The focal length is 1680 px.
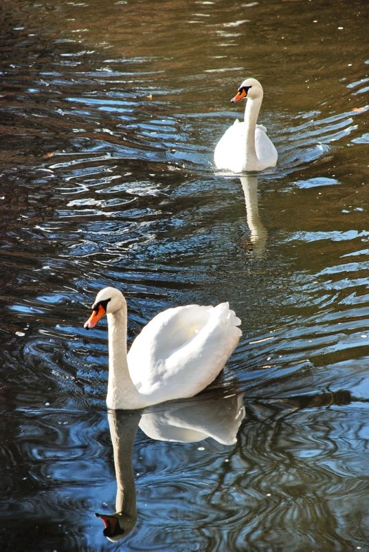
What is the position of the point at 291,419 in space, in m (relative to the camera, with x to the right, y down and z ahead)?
(0.74, 0.98, 11.57)

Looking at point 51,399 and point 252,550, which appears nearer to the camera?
point 252,550

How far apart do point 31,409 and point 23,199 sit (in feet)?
25.6

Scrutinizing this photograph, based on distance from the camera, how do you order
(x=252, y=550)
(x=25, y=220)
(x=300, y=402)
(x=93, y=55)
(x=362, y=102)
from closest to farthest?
(x=252, y=550) < (x=300, y=402) < (x=25, y=220) < (x=362, y=102) < (x=93, y=55)

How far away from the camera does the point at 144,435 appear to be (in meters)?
11.5

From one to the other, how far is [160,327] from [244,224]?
5826 mm

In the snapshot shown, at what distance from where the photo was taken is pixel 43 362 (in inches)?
509

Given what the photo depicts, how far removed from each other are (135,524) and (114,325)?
2.10 metres

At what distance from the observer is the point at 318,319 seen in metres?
13.8

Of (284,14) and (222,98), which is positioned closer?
(222,98)

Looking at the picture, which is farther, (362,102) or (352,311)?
(362,102)

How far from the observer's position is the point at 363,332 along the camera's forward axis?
13430 mm

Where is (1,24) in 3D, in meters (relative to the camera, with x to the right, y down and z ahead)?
(-3.87, -5.31, 35.62)

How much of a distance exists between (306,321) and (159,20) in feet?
72.1

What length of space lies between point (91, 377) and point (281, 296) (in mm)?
2489

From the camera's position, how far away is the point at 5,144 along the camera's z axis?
23.3 meters

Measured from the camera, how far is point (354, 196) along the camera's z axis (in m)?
18.8

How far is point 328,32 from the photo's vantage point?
31.9m

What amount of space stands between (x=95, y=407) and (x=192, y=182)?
8.56 metres

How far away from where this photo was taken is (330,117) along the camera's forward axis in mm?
24125

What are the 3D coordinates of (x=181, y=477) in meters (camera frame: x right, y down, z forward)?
(-0.02, 1.26, 10.52)

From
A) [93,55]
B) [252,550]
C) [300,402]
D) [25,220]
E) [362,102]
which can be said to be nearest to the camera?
[252,550]

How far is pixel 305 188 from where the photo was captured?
19.5m
